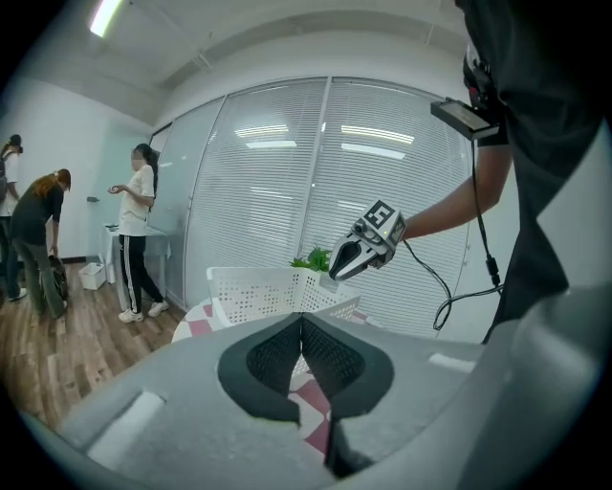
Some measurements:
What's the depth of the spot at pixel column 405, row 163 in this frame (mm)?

747

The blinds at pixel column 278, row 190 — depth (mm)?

957

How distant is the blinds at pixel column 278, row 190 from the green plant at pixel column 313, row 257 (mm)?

536

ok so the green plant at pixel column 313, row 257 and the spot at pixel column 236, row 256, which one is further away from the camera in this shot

spot at pixel column 236, row 256

